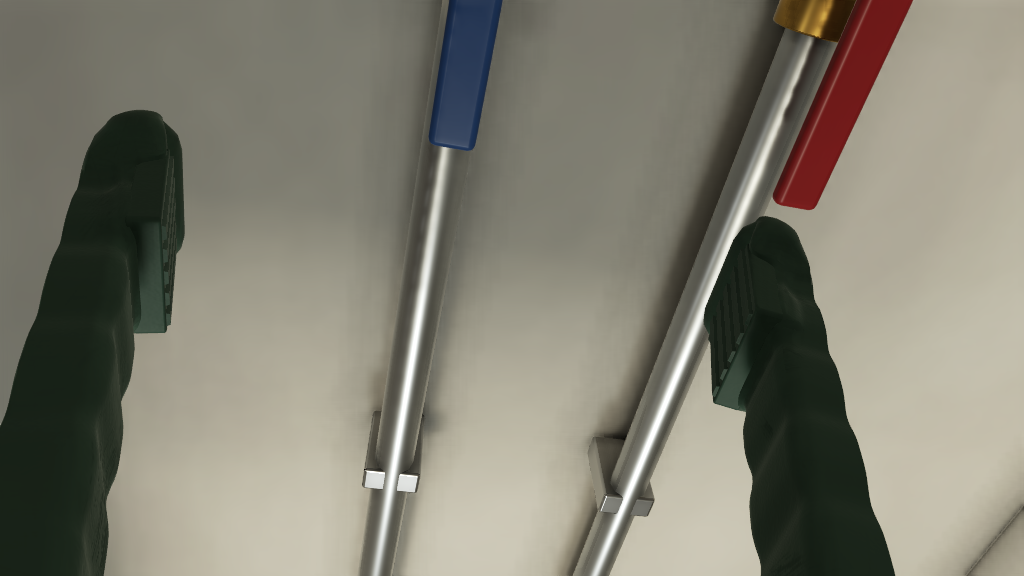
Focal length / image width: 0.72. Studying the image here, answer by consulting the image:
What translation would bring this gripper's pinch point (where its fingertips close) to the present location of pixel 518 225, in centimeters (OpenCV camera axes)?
(1.4, -1.9, 21.7)

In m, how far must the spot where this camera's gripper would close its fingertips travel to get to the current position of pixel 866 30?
0.177

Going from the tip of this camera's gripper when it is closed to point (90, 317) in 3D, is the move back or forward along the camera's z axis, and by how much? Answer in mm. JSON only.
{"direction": "back", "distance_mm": 69}

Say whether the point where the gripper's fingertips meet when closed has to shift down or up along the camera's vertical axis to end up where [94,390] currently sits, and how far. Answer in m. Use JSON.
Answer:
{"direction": "down", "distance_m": 0.028}

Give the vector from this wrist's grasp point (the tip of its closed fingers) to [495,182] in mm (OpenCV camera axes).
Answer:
(3, -39, 203)

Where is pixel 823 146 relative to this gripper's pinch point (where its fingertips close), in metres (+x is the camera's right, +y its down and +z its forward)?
(0.130, -0.040, 0.108)

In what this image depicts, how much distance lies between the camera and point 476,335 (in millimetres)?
430

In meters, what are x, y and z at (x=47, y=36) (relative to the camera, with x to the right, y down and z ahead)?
(-0.206, -0.112, 0.330)

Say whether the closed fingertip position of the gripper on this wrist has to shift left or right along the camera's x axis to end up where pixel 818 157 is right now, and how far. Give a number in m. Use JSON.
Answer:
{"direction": "right", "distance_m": 0.129}

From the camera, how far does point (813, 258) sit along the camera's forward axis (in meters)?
0.413

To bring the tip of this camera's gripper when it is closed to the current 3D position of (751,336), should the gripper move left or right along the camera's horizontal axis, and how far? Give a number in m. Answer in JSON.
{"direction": "right", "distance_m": 0.059}

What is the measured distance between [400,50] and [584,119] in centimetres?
9.3

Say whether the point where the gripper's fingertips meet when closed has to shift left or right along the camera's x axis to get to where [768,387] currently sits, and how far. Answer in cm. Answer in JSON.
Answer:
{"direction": "right", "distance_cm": 5.8}

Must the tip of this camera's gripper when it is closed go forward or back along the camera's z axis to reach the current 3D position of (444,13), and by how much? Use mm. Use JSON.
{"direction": "forward", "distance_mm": 115}

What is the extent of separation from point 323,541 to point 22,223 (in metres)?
0.279

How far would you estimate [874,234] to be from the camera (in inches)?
16.02

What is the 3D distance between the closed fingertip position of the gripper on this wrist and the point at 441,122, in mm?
107

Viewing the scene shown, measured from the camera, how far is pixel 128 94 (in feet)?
1.134

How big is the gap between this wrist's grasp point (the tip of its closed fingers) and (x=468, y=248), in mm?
224

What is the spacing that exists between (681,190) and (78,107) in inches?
11.64
